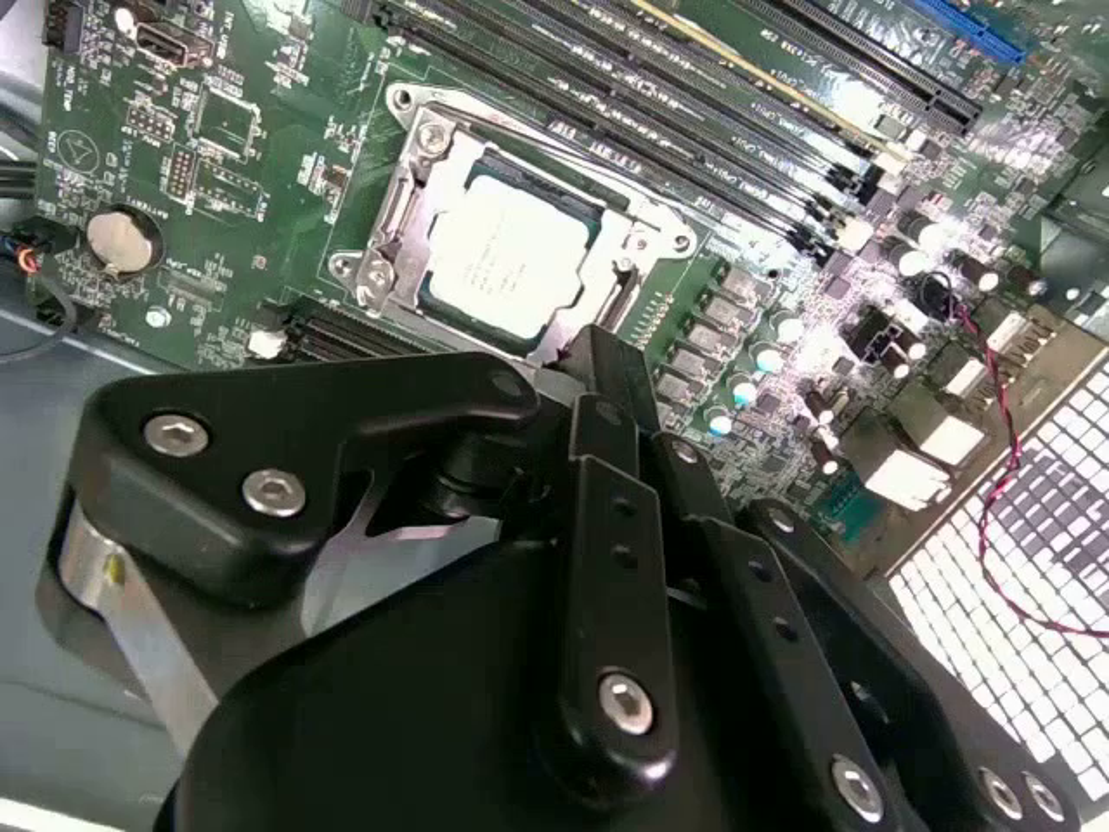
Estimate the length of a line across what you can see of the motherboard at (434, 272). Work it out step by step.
Real size ~ 32.6 cm
Opposite edges: (56, 272), (1044, 272)
Size in pixels = 1044 - 56 = 988 px
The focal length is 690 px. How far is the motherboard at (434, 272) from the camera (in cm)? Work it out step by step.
Distance = focal length * real size / size in pixels = 690 * 32.6 / 988 = 22.8 cm
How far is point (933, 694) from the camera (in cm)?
9.3
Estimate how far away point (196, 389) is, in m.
0.081
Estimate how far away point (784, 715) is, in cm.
7.2
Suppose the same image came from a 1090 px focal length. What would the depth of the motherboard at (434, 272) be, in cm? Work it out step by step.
Distance = focal length * real size / size in pixels = 1090 * 32.6 / 988 = 36.0 cm
